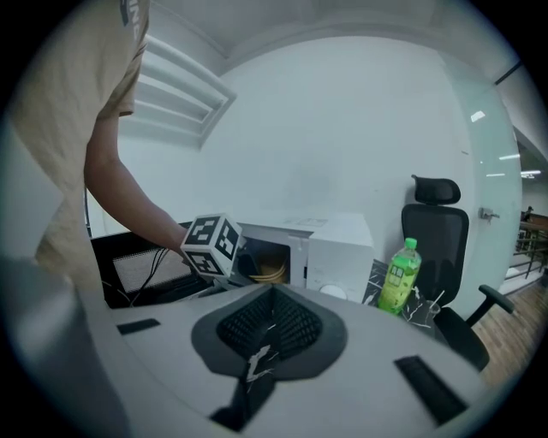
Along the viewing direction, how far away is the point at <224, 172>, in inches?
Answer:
42.2 inches
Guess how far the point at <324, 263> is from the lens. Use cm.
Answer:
15.4 centimetres
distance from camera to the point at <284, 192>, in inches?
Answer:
34.3 inches
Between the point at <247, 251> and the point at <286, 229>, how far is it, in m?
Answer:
0.116 metres
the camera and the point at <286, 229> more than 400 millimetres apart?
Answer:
no
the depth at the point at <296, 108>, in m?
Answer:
0.740 metres
